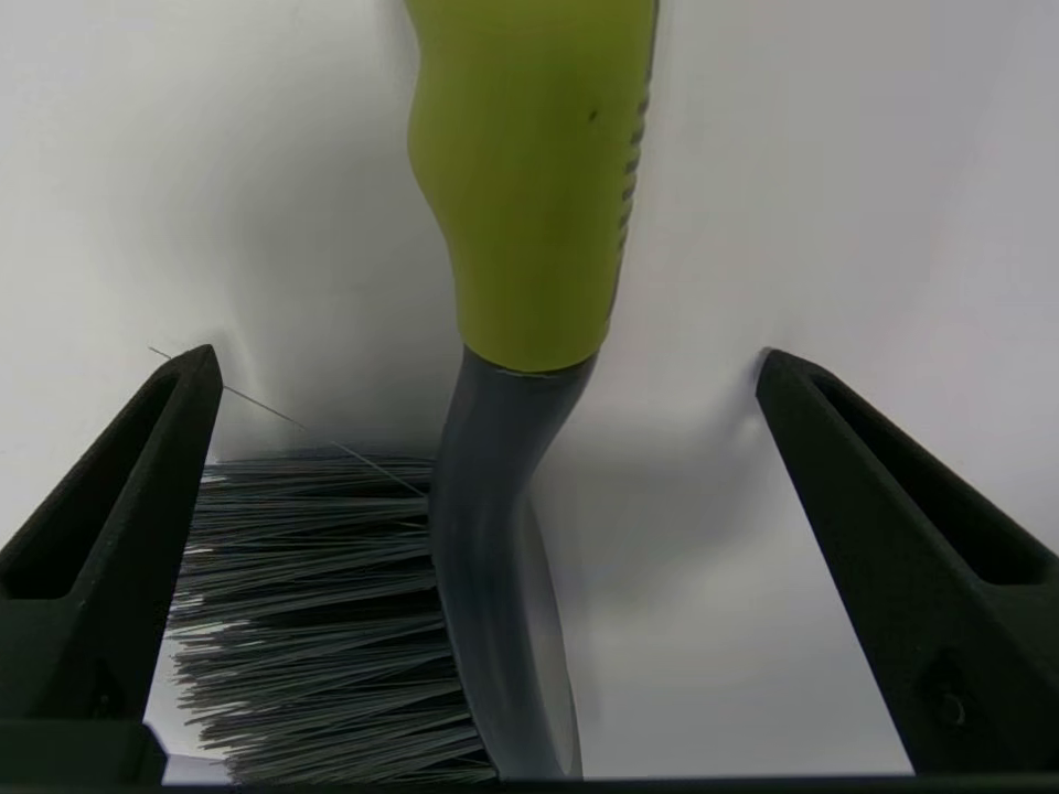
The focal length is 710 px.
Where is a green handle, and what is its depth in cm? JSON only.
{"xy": [536, 64], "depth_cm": 7.2}
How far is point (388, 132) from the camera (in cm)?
10.7
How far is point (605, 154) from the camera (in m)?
0.079
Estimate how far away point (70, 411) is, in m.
0.159
